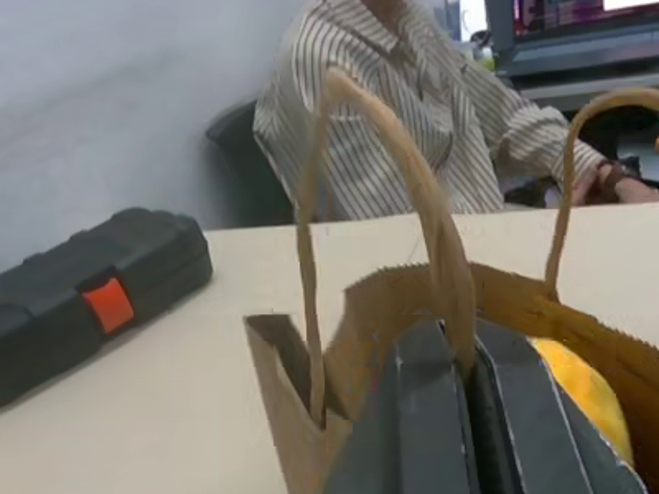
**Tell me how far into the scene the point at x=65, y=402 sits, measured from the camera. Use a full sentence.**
The z-distance from the camera to the point at x=65, y=402 is 0.562 m.

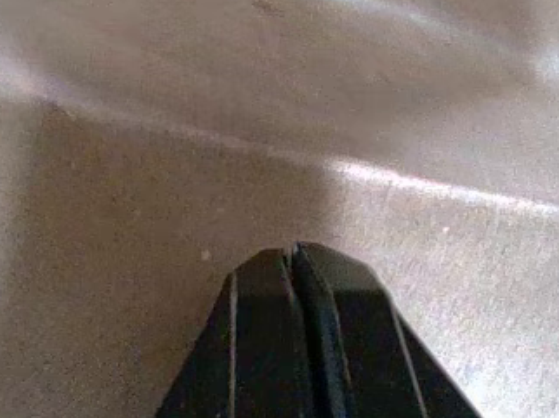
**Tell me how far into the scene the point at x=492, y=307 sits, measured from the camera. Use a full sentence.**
The z-distance from the camera to the point at x=492, y=307 is 0.107 m.

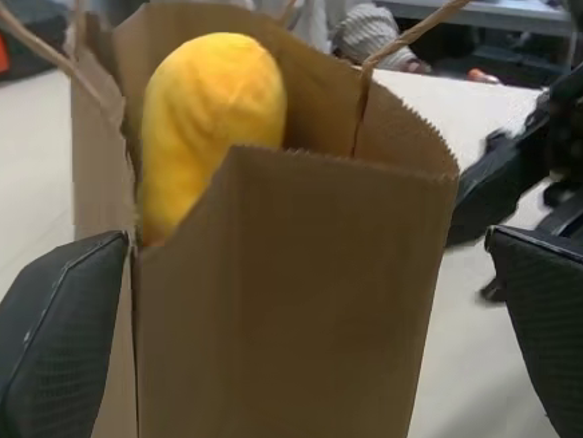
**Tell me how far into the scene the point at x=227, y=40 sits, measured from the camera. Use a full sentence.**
The z-distance from the camera to the point at x=227, y=40 is 0.172 m.

